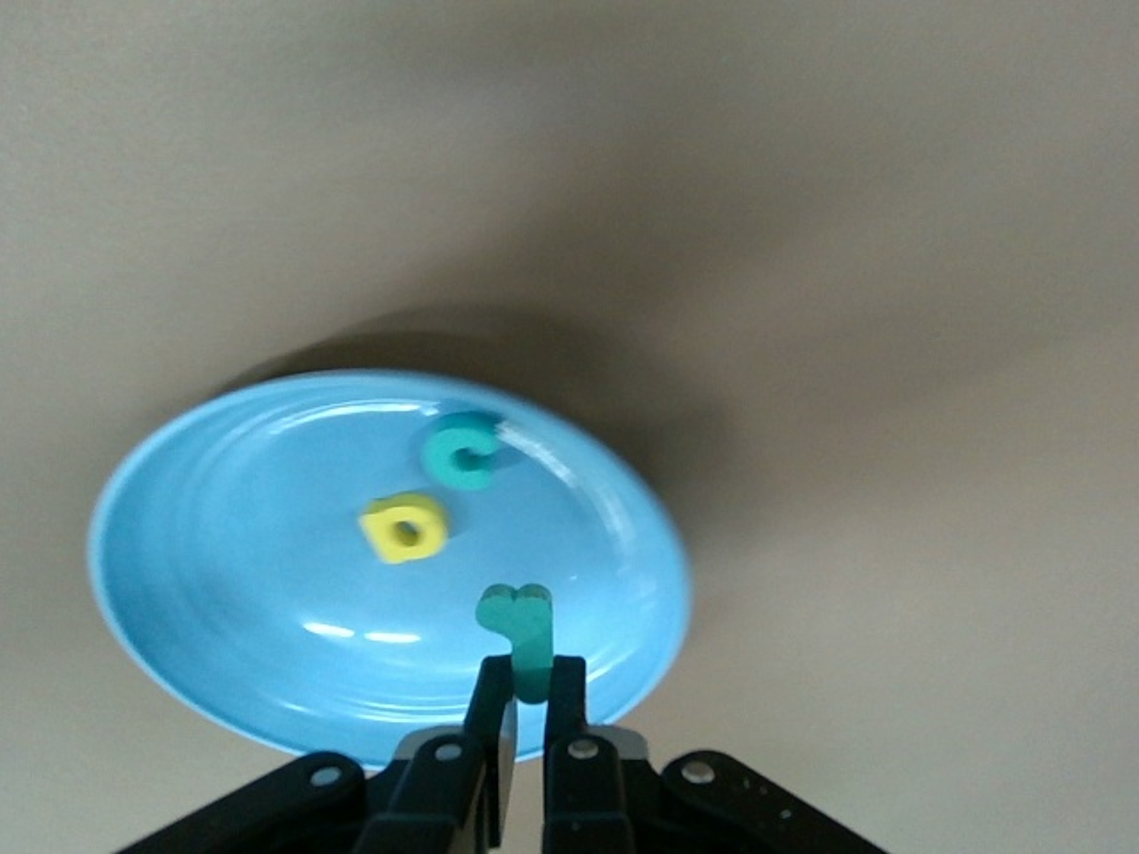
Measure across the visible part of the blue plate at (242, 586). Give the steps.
Actual size: about 19.1 cm
Edge pixels: (106, 616), (662, 508)
Size in the image = sqrt((662 - 106)^2 + (616 - 508)^2) = 566 px
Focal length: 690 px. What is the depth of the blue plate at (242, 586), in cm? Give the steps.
Depth = focal length * actual size / size in the image = 690 * 19.1 / 566 = 23.3 cm
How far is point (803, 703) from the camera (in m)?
0.32
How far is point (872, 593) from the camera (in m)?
0.28
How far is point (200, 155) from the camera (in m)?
0.17
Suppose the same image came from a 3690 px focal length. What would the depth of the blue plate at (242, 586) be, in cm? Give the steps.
Depth = focal length * actual size / size in the image = 3690 * 19.1 / 566 = 124.5 cm
